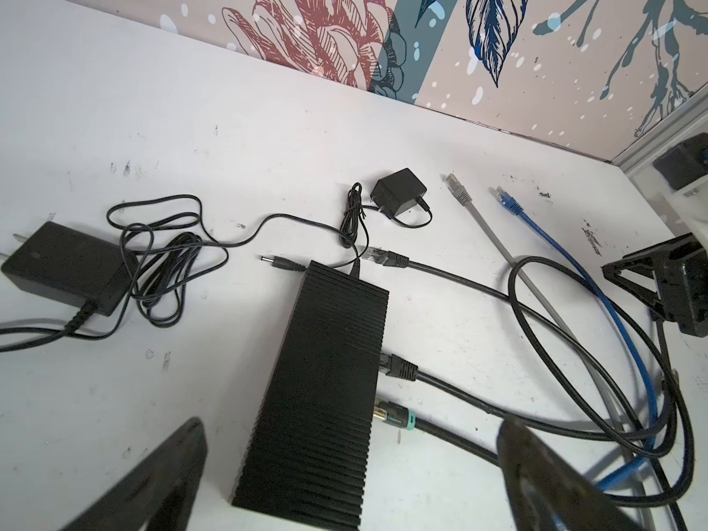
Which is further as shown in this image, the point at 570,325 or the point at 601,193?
the point at 601,193

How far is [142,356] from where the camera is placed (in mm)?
179

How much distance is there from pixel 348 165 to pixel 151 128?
0.191 meters

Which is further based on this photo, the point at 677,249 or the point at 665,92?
the point at 665,92

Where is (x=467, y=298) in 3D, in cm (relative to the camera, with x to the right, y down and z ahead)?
(11.3, 3.0, 30.0)

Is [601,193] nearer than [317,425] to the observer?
No

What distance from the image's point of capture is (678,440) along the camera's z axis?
30.6 cm

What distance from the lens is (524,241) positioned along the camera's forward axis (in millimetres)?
387

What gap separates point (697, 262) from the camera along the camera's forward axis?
0.819ft

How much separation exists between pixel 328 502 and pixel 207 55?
1.401 feet

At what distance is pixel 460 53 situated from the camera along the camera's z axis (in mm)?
468

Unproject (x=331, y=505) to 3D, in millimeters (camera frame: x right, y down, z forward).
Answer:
(-12, 116, 156)

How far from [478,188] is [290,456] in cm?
38.0

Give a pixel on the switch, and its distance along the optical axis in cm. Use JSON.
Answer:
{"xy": [322, 367], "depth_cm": 18.9}

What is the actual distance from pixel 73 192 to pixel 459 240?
34.9 centimetres

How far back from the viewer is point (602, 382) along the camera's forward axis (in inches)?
12.16

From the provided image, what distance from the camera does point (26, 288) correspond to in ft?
0.545

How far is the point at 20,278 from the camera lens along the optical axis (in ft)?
0.516
